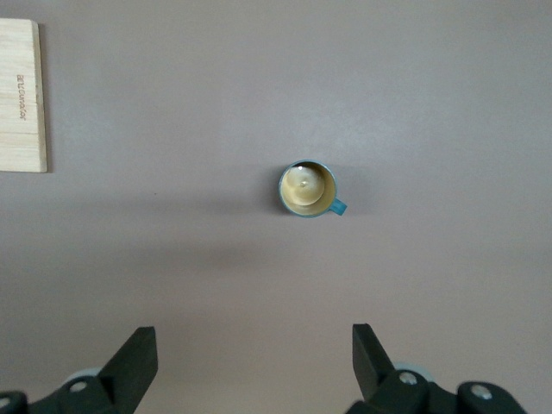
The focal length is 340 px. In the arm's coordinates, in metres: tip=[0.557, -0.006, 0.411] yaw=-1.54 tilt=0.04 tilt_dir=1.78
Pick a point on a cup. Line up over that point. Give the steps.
Cup: pixel (307, 187)
Going straight down, the gripper lands at: (278, 213)
Offset right in the picture: about 0.050 m
Offset up in the picture: about 0.043 m
Picture right, in the arm's axes = (cos(yaw), sin(yaw)) = (cos(-1.54), sin(-1.54)) = (0.031, -1.000)
Picture up, in the arm's axes = (-sin(yaw), cos(yaw)) = (1.000, 0.031)
Move = offset right * picture right + offset up * picture up = 0.050 * (0.031, -1.000) + 0.043 * (1.000, 0.031) = (0.045, -0.049) m
Target = tip + move = (0.557, -0.006) + (0.045, -0.049) = (0.602, -0.055) m
Distance to move = sqrt(0.045^2 + (-0.049)^2) = 0.067 m
Lined up before moving (within 0.02 m)? 0.067 >= 0.02, so no
